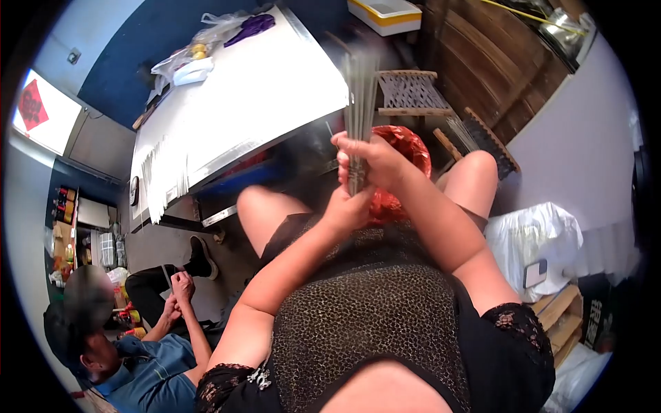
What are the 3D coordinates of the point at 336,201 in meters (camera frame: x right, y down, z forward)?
(0.015, 0.003, 0.353)

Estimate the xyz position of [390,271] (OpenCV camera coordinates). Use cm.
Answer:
(8.3, 9.5, 26.0)

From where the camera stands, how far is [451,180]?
45.4 centimetres

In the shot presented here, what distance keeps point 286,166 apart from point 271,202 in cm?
50.7

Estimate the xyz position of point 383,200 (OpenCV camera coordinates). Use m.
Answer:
(0.162, 0.001, 0.599)

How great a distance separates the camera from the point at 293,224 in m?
0.495

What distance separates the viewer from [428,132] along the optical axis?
81.8 centimetres

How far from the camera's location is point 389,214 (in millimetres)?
608

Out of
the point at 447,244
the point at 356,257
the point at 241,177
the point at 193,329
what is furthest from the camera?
the point at 241,177

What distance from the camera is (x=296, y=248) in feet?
1.130

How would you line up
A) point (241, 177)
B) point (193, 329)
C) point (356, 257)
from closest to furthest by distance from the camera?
point (356, 257)
point (193, 329)
point (241, 177)

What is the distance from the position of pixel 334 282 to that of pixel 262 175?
731 millimetres

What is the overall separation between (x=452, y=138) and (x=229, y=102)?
0.729 meters

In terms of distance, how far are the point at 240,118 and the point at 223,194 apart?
58.2 centimetres

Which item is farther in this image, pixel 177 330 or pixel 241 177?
pixel 241 177

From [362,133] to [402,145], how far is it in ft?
1.297

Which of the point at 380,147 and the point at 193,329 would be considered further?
the point at 193,329

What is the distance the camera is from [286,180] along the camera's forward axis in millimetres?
911

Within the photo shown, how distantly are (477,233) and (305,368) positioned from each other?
320mm

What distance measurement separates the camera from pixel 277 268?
32.9cm

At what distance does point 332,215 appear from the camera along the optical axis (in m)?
0.346

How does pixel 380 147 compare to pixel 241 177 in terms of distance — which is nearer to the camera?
pixel 380 147

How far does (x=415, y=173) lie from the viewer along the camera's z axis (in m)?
0.313
